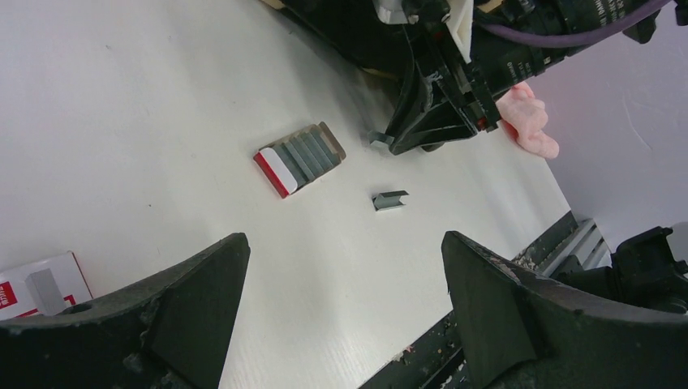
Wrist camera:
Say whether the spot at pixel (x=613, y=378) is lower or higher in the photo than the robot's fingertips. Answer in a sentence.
The spot at pixel (x=613, y=378) is lower in the photo.
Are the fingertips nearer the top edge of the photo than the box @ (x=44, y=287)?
Yes.
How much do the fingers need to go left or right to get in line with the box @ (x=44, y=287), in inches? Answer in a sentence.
Lining my fingers up with the box @ (x=44, y=287) takes a sideways move of 5.2 in to the left.
